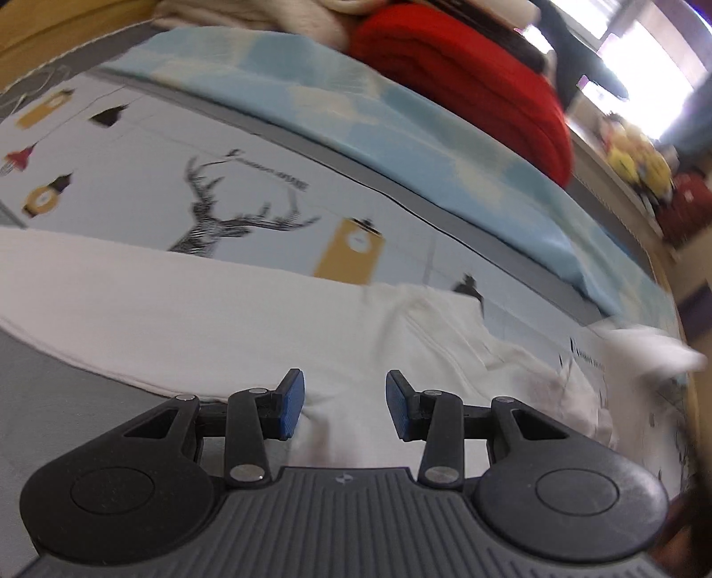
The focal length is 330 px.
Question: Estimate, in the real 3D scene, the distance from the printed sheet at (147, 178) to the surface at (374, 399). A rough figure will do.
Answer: Approximately 37 cm

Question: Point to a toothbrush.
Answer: No toothbrush in this image

